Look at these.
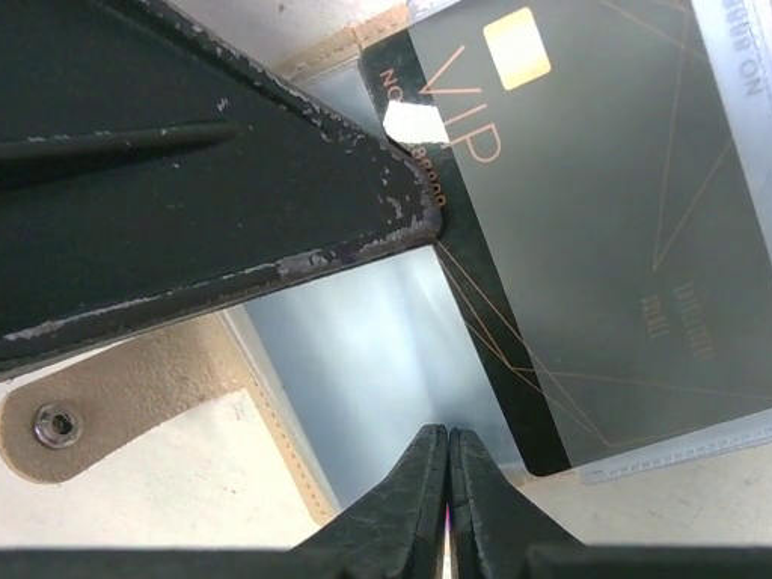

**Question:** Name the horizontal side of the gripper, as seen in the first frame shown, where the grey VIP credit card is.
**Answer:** right

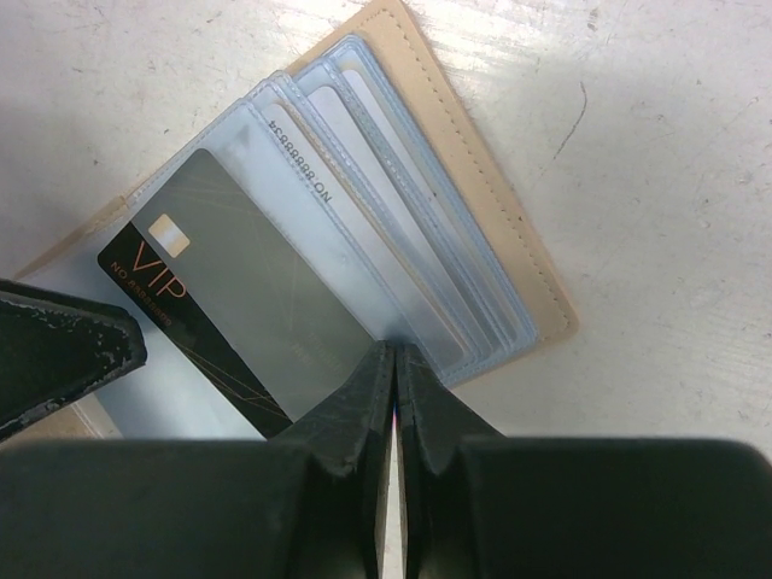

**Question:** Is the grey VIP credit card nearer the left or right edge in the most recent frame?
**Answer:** left

